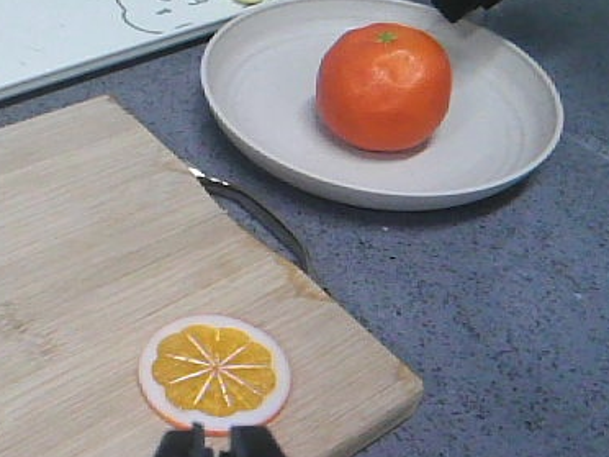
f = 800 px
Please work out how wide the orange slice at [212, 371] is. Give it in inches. 2.2
